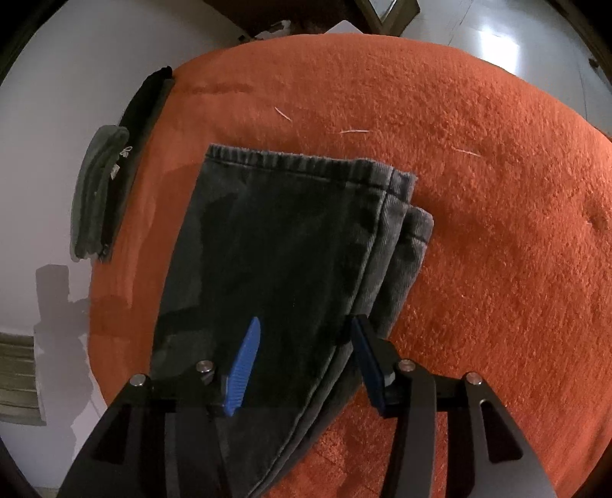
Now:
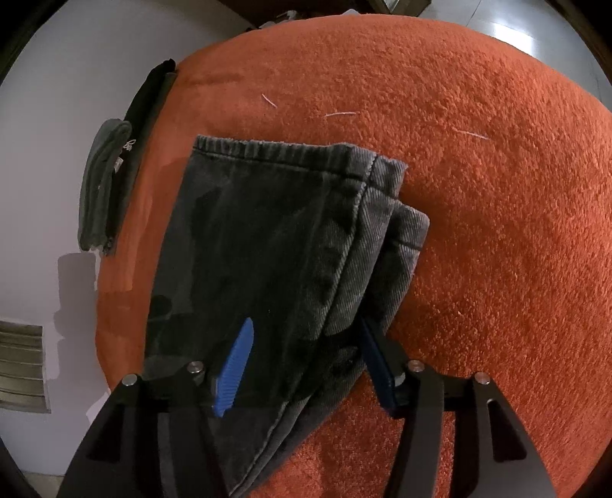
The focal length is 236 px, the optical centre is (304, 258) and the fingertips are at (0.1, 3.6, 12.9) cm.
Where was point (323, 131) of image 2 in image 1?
[339, 145]
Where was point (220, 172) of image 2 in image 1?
[235, 179]
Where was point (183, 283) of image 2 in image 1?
[194, 285]
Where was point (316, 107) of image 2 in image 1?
[332, 123]
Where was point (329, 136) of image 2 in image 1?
[345, 149]
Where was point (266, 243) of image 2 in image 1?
[285, 243]
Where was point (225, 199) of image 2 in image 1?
[241, 202]
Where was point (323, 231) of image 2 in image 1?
[349, 230]
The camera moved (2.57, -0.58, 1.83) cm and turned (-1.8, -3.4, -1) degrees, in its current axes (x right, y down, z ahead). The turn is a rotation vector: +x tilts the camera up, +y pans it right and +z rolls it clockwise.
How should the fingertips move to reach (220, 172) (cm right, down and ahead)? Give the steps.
Match in image 1: (235, 179)
Lens distortion: too large to triangulate
Depth ≈ 19.6 cm
Right of the camera ≈ -7.8 cm
Down from the camera ≈ -7.8 cm
From the fingertips = (right, down, depth) − fingertips = (-7.8, -7.8, 19.6) − (0.1, 3.6, 12.9) = (-7.9, -11.4, 6.7) cm
Between the fingers? no
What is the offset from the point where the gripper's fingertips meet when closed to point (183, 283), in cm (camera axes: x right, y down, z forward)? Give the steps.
Match in image 1: (194, 285)
Lens distortion: too large to triangulate
Depth ≈ 21.8 cm
Right of the camera ≈ -12.4 cm
Down from the camera ≈ 2.5 cm
From the fingertips = (right, down, depth) − fingertips = (-12.4, 2.5, 21.8) − (0.1, 3.6, 12.9) = (-12.5, -1.1, 8.9) cm
Between the fingers? no
